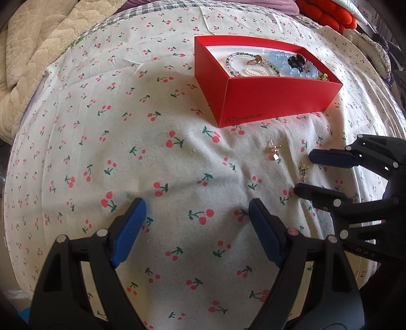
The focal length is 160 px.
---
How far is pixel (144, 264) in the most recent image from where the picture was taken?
Approximately 9.5cm.
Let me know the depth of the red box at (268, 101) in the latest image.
It's 12.5cm away.
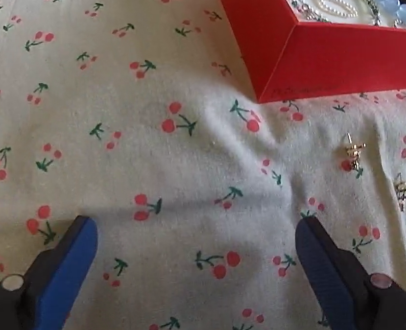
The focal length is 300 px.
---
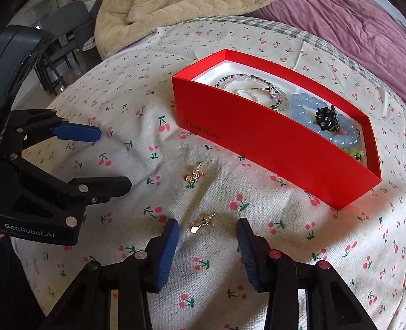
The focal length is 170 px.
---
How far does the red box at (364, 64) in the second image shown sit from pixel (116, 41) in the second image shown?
I get 13.1cm.
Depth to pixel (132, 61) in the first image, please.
19.0cm.
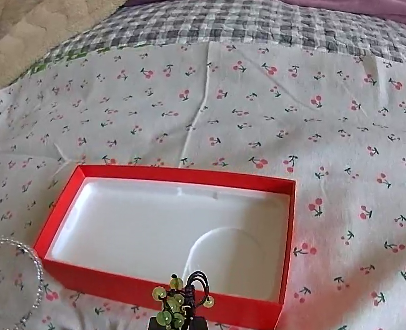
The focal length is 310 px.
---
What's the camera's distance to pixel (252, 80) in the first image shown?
About 9.9cm from the camera.
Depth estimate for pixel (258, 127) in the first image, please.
I'd say 14.0cm.
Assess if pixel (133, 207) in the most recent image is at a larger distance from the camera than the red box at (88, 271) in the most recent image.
Yep
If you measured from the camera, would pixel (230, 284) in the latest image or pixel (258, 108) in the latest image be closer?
Pixel (230, 284) in the latest image is the nearer one.
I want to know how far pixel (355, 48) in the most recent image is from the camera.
The depth is 36.1cm.
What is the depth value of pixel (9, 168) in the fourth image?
Depth: 35.0cm.
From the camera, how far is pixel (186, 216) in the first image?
I'd estimate 11.2cm.
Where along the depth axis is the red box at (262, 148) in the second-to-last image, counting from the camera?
It's 12.4cm away.
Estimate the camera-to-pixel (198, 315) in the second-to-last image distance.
It's about 8.0cm away.
